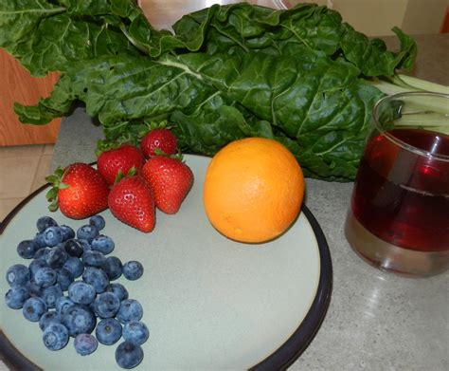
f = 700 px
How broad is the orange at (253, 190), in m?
0.077 m.
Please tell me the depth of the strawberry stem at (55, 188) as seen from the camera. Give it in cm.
55.0 cm.
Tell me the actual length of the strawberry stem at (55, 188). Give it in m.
0.035 m.
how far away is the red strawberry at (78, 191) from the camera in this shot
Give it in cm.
54.0 cm.
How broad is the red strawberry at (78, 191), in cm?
4.4 cm.
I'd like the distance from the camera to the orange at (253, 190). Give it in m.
0.498 m.
